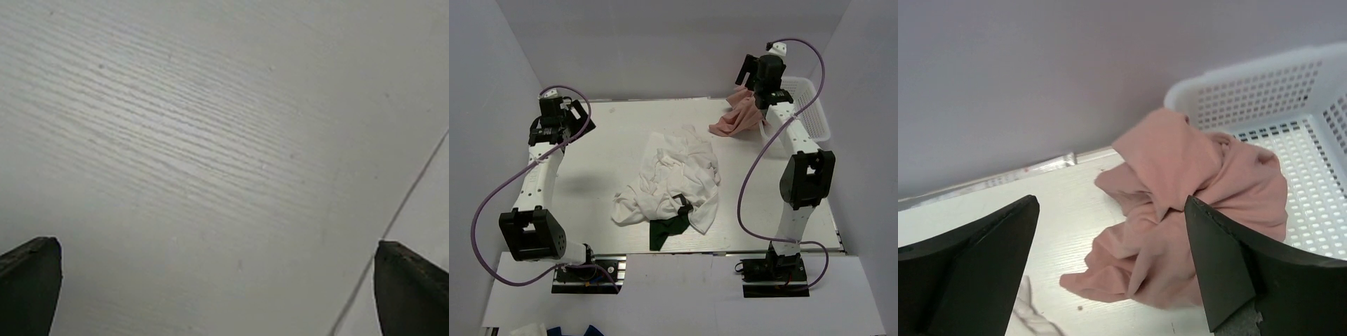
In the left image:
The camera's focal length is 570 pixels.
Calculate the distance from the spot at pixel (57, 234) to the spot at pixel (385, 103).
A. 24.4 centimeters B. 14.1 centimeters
A
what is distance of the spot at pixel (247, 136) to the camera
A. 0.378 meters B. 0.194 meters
A
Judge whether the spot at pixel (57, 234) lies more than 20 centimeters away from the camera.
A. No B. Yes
B
